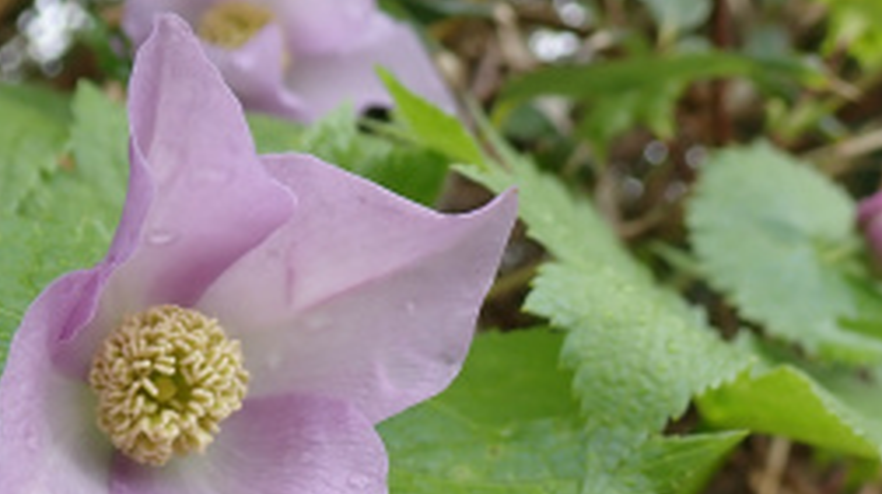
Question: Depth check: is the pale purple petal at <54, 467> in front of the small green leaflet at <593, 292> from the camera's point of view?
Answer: yes

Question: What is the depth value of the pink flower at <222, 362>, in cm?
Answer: 26.4 cm

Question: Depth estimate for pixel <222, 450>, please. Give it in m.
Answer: 0.267 m

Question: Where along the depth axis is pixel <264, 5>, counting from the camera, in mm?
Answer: 371 mm

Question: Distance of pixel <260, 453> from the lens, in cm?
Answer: 26.5 cm

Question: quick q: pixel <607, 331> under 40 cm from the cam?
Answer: yes

